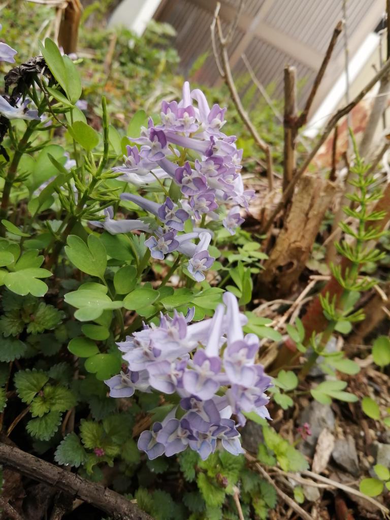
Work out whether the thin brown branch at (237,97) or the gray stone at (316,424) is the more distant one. That's the thin brown branch.
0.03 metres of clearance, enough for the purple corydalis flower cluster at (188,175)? no
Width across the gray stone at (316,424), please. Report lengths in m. I'd put it at 0.020 metres.
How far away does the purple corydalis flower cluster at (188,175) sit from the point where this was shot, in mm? Maybe 160 millimetres.
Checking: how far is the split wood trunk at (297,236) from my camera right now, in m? Maybe 0.273 metres.
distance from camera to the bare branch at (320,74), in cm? Its depth is about 26.0 centimetres.
